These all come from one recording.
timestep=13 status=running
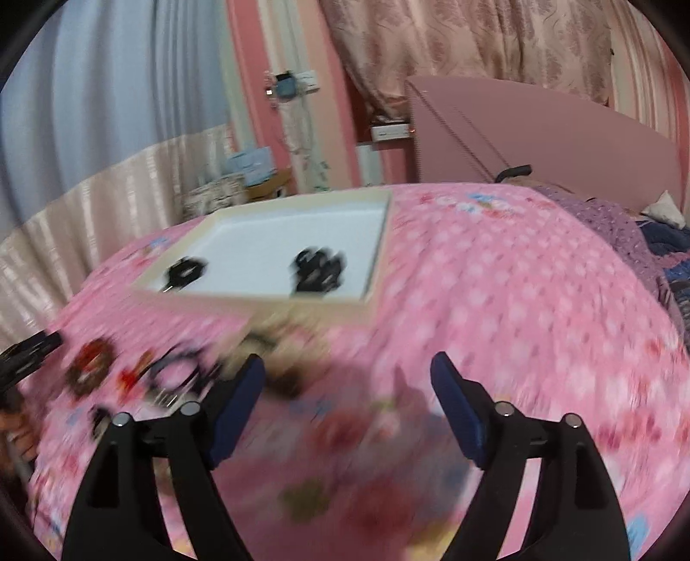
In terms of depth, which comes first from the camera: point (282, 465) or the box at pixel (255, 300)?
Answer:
point (282, 465)
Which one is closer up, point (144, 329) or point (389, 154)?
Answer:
point (144, 329)
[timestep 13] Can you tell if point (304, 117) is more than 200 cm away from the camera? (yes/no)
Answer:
no
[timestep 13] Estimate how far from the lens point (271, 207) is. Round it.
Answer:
42 cm
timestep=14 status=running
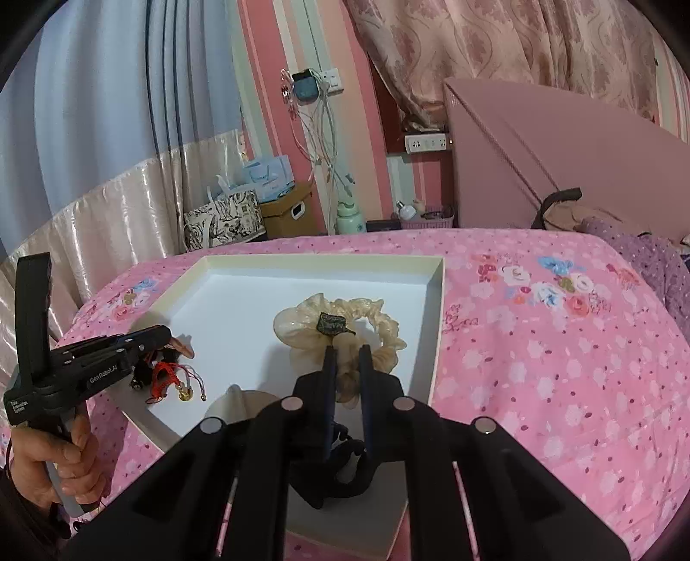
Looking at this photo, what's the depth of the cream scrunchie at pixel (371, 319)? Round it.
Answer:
15 cm
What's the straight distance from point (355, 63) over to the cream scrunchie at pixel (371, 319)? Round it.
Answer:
93 cm
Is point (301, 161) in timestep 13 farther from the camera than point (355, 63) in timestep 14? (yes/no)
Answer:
yes
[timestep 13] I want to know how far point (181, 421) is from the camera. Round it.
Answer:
6 cm
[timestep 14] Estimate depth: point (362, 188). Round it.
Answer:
96 cm
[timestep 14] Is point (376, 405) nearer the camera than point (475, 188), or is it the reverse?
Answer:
point (376, 405)
